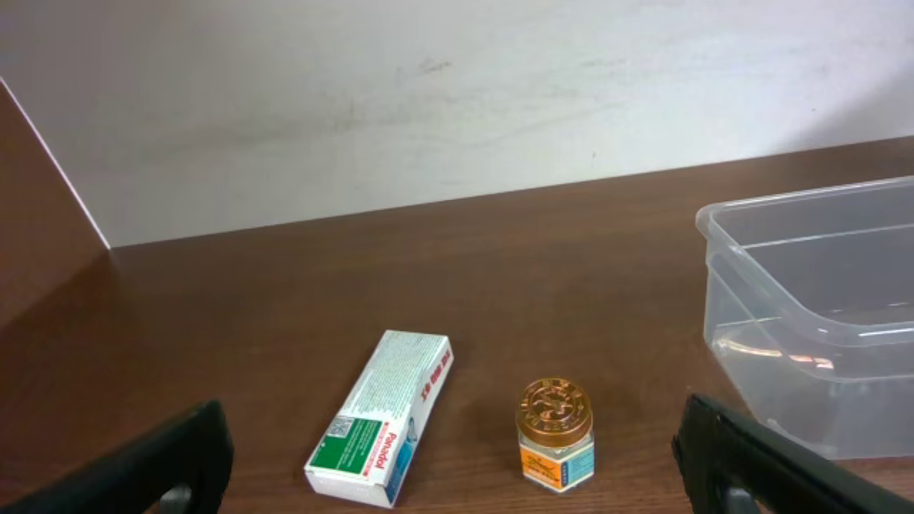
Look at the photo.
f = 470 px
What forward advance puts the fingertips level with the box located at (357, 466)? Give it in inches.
4.1 in
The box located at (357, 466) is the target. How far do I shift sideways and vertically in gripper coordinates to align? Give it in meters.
left: 0.055 m, then down: 0.140 m
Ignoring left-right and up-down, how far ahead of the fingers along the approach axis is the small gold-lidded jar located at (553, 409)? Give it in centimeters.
11.0 cm
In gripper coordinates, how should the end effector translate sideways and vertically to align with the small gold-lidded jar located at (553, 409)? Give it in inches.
right: 1.9 in, then down: 4.1 in
